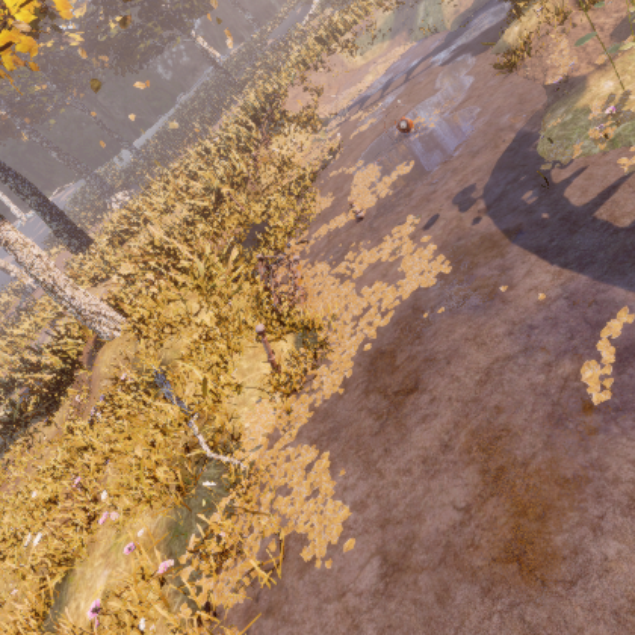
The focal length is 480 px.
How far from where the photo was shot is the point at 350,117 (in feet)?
63.1

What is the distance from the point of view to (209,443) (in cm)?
786

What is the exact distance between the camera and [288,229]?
45.7ft

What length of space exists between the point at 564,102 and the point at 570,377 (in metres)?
5.99

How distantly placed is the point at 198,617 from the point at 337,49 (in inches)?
1045

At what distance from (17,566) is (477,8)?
21.6 m

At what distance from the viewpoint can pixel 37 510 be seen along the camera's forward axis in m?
9.98

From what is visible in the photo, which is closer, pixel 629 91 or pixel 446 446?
pixel 446 446

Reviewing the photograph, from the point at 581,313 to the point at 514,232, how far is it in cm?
214

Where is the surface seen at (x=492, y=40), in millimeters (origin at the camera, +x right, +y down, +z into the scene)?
(5448, -8668, 13642)

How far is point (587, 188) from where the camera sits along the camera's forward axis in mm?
6344

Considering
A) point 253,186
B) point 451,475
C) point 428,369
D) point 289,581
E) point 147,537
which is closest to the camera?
point 451,475

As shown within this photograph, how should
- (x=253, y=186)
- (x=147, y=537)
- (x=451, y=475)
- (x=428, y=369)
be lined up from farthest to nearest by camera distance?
(x=253, y=186) → (x=147, y=537) → (x=428, y=369) → (x=451, y=475)

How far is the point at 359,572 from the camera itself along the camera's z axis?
5.21 metres

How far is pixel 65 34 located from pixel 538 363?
54528mm

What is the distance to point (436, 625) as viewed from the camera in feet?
14.2

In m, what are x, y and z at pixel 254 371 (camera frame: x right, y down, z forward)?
(-1.05, 0.89, 8.93)

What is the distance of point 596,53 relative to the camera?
27.4 ft

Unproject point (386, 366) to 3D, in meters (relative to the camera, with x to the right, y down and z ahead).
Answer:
(1.02, 0.67, 7.00)

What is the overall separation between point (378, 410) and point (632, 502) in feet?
10.7

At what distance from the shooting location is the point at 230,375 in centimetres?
899

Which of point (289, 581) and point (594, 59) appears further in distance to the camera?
point (594, 59)

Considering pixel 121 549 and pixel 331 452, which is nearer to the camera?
pixel 331 452
